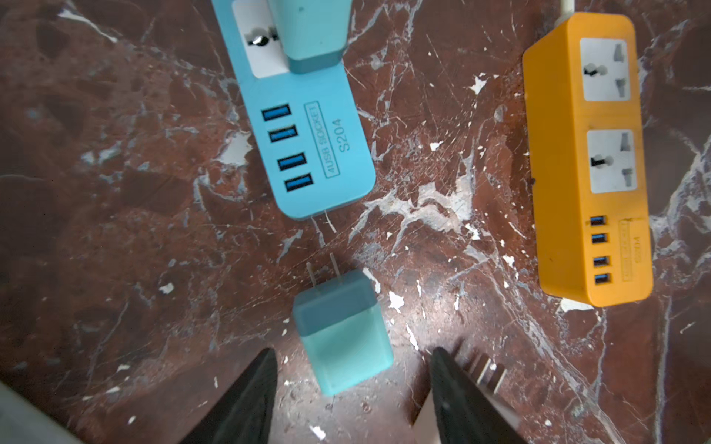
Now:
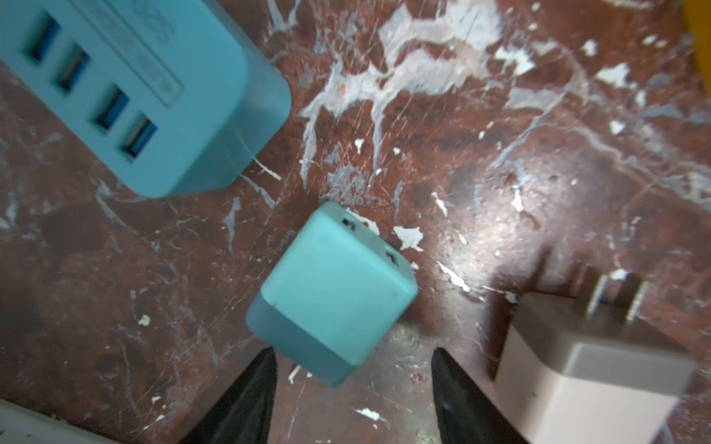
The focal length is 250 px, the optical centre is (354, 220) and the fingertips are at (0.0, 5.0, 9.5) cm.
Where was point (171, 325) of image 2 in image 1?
[190, 301]
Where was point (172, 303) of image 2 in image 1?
[204, 283]
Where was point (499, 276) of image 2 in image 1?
[436, 346]
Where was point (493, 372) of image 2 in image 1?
[415, 416]
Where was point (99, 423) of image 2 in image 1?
[30, 379]
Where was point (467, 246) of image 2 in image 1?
[425, 320]
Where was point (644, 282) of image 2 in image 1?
[504, 373]
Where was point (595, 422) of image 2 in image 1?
out of view
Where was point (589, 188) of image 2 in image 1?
[489, 311]
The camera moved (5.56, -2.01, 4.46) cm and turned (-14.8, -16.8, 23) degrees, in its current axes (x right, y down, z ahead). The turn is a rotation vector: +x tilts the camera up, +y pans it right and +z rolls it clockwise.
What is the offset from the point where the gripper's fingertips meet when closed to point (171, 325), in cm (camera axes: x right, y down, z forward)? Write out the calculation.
Same point in image 1: (190, 301)
Lens distortion: small
With the camera's turn undone = (190, 301) rotated by (14.8, 16.8, -23) degrees = (309, 264)
Parallax in x = 309 - 171 = 138 px
Pixels from centre = 309 - 354 = -45 px
Depth = (focal length · move right - pixels from centre · move ahead) / parallax = (250 · 5.56 - (-45) · 4.46) / 138 = (1390 - (-200.7)) / 138 = 1590.7 / 138 = 11.5 cm
Right of the camera ≈ -8.4 cm
Down from the camera ≈ 4.5 cm
Offset = (right, down, depth) - fingertips = (-8.4, 4.5, 11.5) - (0.0, 5.0, 9.5) = (-8.4, -0.5, 2.0) cm
Would the fingertips close on that exact spot? no
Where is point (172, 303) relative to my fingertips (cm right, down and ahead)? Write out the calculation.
Same point in image 1: (204, 283)
Lens distortion: small
With the camera's turn undone = (204, 283) rotated by (14.8, 16.8, -23) degrees = (312, 247)
Parallax in x = 312 - 172 = 140 px
Pixels from centre = 312 - 354 = -42 px
Depth = (focal length · move right - pixels from centre · move ahead) / parallax = (250 · 5.56 - (-42) · 4.46) / 140 = (1390 - (-187.32)) / 140 = 1577.32 / 140 = 11.3 cm
Right of the camera ≈ -8.2 cm
Down from the camera ≈ 3.5 cm
Offset = (right, down, depth) - fingertips = (-8.2, 3.5, 11.3) - (0.0, 5.0, 9.5) = (-8.2, -1.5, 1.8) cm
Would the fingertips close on that exact spot? no
